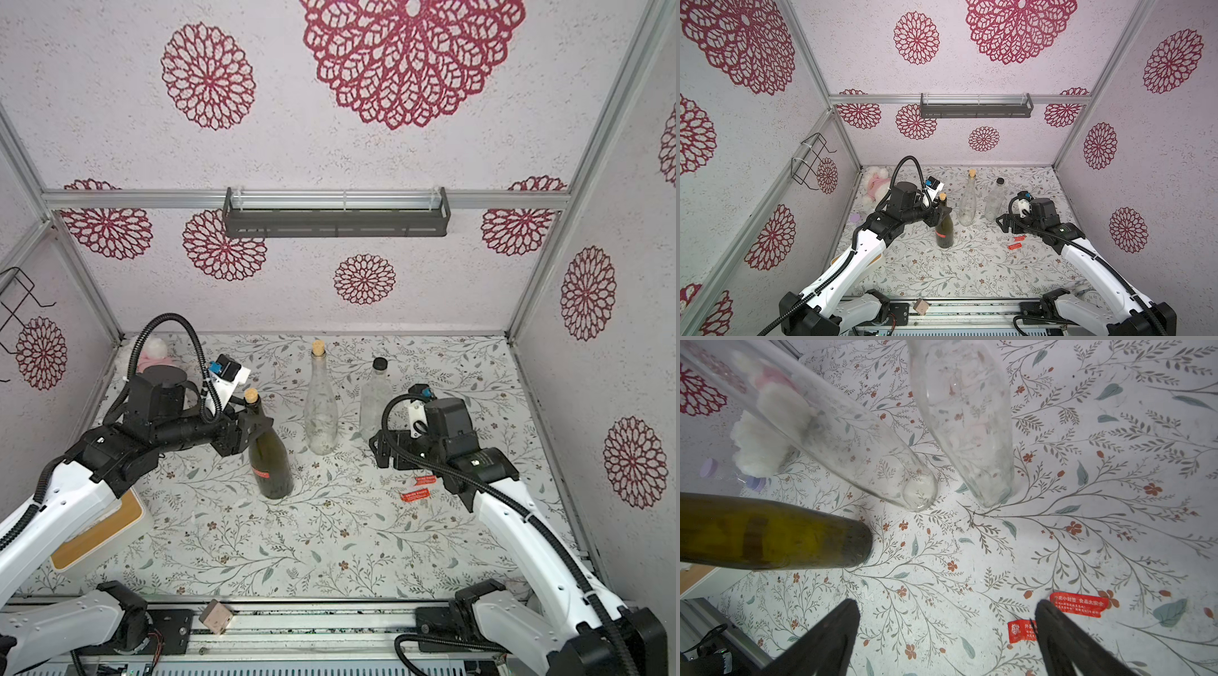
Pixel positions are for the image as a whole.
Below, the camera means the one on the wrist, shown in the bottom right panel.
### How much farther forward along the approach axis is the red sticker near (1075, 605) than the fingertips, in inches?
The approach-axis offset between the TCP and the red sticker near (1075, 605) is 3.3 in.

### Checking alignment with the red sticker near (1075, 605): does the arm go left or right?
With the gripper as reference, the red sticker near (1075, 605) sits to the right.

